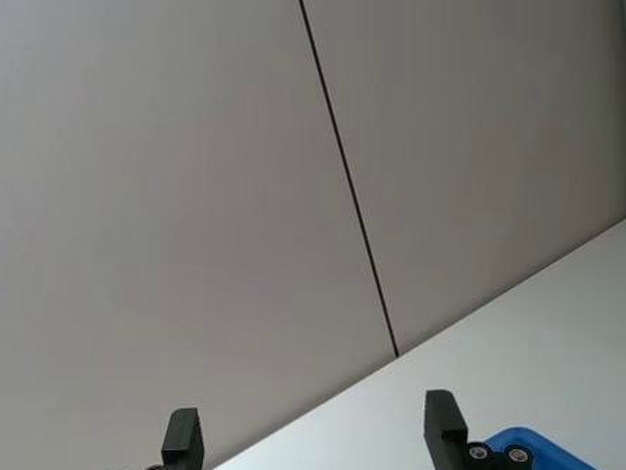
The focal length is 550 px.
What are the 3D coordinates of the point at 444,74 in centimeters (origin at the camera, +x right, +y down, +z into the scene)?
(14.0, -17.1, 59.0)

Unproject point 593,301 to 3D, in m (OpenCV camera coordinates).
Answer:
(0.305, 0.072, 0.608)

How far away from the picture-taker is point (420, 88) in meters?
0.578

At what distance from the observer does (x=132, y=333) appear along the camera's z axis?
18.47 inches

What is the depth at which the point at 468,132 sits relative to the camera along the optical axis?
2.026 ft

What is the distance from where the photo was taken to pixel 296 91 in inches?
20.13

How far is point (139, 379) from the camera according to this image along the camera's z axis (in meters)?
0.478

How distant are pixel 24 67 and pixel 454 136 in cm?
42.5

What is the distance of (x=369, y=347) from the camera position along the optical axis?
23.45 inches

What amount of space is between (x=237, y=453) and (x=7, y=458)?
201 mm

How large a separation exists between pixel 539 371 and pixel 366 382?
0.166m

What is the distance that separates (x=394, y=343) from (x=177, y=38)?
383mm

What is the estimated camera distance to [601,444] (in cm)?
42.1

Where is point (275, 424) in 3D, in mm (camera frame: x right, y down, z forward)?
(-38, 189, 549)

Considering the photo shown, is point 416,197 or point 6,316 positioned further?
point 416,197

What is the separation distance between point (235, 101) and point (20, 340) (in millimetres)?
266

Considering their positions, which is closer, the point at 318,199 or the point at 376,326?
the point at 318,199

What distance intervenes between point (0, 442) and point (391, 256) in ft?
1.302

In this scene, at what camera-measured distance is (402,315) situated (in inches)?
24.12

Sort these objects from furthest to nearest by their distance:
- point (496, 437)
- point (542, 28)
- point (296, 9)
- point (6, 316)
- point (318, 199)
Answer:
point (542, 28), point (318, 199), point (296, 9), point (6, 316), point (496, 437)

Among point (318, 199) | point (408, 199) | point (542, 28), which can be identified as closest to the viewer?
point (318, 199)

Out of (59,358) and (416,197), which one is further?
(416,197)

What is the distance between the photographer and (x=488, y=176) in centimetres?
64.3
